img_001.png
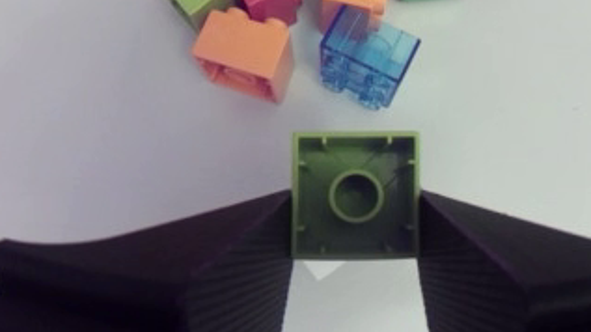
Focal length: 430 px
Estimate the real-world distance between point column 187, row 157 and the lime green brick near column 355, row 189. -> 0.090 m
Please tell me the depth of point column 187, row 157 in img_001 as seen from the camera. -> 0.171 m
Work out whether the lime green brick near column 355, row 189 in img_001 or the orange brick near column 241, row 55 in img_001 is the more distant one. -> The orange brick
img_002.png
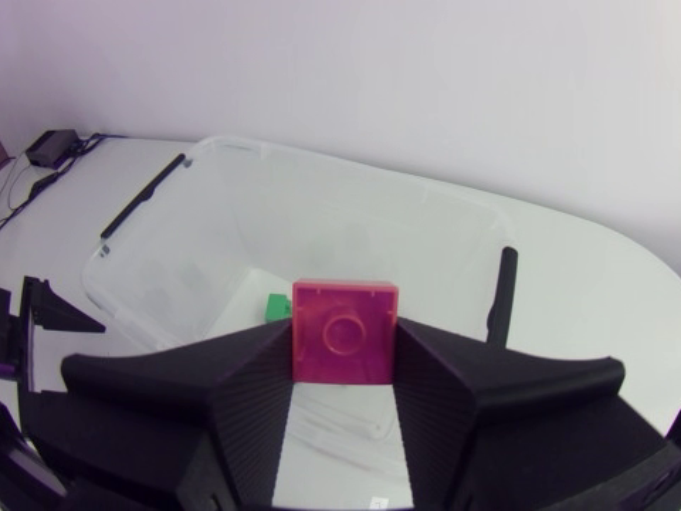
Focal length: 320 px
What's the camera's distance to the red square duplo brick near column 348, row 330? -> 0.094 m
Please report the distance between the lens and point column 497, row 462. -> 0.033 m
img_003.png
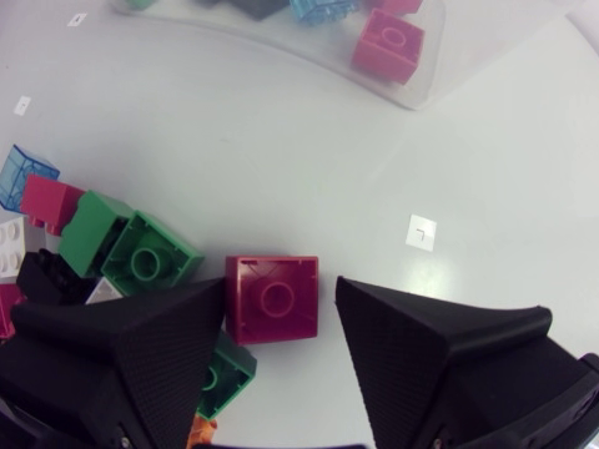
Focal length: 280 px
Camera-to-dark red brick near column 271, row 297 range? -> 0.109 m
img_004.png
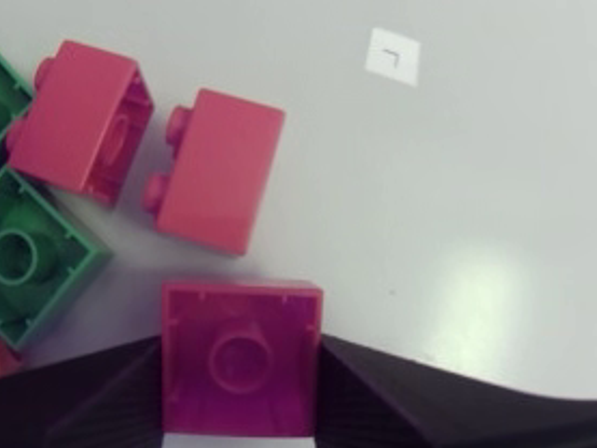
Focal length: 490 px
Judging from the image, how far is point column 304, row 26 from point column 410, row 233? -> 0.067 m
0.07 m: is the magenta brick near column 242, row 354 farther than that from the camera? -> Yes
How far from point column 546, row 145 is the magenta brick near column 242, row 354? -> 0.118 m
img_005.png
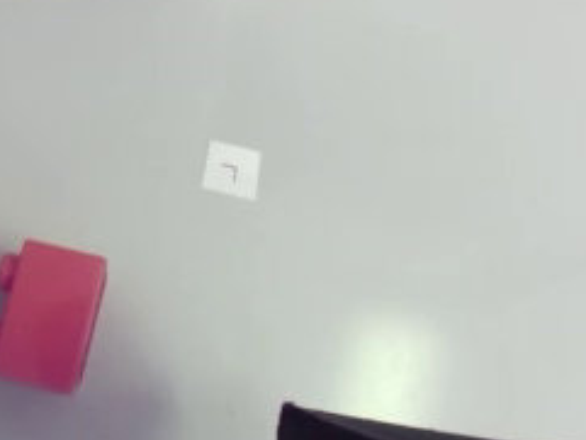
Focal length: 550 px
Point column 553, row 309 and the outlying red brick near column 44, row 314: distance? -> 0.175 m
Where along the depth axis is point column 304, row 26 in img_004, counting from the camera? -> 0.137 m
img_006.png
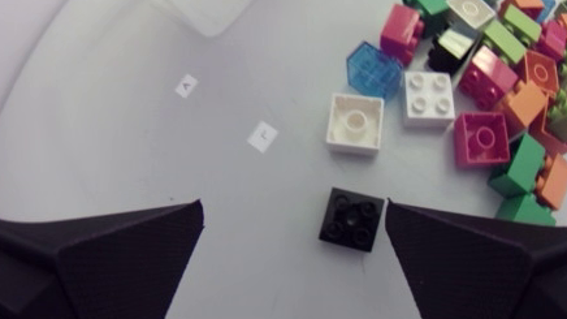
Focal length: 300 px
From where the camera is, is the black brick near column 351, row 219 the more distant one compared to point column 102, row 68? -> No
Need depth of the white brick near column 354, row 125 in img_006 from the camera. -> 0.178 m
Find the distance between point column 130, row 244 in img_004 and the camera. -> 0.123 m
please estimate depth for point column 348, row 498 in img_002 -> 0.241 m
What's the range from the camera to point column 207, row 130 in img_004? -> 0.098 m
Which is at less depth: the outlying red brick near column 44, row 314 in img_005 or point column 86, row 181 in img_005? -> The outlying red brick near column 44, row 314 in img_005
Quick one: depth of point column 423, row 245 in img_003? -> 0.132 m
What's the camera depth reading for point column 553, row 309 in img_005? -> 0.192 m
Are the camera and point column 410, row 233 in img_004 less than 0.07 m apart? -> No
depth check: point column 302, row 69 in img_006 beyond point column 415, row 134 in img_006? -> Yes
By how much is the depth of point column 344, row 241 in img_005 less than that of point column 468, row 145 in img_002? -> 0.275 m
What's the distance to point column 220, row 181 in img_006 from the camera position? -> 0.206 m
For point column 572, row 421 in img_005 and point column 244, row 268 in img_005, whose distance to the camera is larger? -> Point column 572, row 421 in img_005
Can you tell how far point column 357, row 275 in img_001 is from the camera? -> 0.160 m
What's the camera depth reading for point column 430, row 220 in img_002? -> 0.240 m
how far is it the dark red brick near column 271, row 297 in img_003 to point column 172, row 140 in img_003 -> 0.089 m
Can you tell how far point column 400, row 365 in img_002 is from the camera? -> 0.085 m
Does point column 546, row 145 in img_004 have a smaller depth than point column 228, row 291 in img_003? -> No
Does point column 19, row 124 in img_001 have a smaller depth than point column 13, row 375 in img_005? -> No
